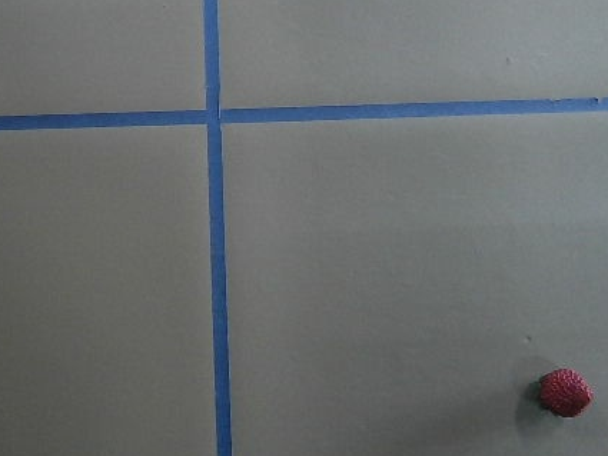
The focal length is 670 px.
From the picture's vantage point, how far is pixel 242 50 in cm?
45.5

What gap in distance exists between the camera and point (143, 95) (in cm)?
44.7

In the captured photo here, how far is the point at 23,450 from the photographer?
42.2 centimetres

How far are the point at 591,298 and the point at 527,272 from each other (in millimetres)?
47

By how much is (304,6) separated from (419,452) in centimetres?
31.1

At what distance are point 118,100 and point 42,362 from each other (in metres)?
0.182

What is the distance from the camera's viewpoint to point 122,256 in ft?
1.434

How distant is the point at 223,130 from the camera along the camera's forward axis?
0.450 metres

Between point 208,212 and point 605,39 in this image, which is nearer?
point 208,212

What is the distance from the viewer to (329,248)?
450mm

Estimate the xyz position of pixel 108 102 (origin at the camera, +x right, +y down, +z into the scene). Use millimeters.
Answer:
(-133, -86, 444)

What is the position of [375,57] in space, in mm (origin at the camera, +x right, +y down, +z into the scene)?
(49, -117, 463)

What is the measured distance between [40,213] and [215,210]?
0.117 meters

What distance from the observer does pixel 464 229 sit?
460 mm

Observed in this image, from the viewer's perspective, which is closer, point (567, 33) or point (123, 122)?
point (123, 122)

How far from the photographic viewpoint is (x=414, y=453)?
44.5 cm

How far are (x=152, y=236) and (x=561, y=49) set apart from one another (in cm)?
31.1

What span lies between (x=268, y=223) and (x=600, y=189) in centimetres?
22.8

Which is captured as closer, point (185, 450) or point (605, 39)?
point (185, 450)

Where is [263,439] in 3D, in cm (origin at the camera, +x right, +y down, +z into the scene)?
(-2.6, 13.9, 43.7)

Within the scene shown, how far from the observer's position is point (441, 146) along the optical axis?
0.463 m
